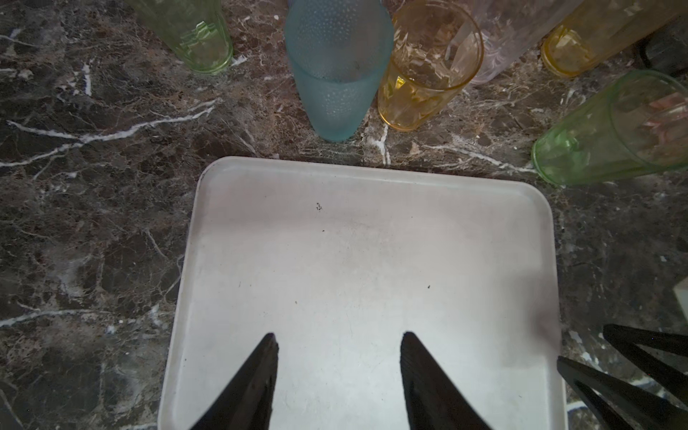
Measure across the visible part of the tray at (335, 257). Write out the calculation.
Real size ≈ 40.0 cm
Opposite edges: (179, 293), (557, 293)
Apparent size = 557 − 179 = 378 px
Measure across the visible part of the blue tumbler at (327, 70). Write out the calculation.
Real size ≈ 6.6 cm
Opposite edges: (292, 70), (385, 70)
Apparent size = 385 − 292 = 93 px
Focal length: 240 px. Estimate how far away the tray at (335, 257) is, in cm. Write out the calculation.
Distance from the camera = focal length × real size / apparent size = 240 × 40.0 / 378 = 25.4 cm
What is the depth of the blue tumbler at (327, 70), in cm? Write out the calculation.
Distance from the camera = focal length × real size / apparent size = 240 × 6.6 / 93 = 17.0 cm
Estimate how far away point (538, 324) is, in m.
0.25
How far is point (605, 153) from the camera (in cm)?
22.5
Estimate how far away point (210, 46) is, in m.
0.26
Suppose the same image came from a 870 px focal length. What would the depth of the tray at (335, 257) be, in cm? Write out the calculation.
Distance from the camera = focal length × real size / apparent size = 870 × 40.0 / 378 = 92.1 cm
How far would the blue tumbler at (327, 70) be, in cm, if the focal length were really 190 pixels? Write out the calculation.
Distance from the camera = focal length × real size / apparent size = 190 × 6.6 / 93 = 13.5 cm
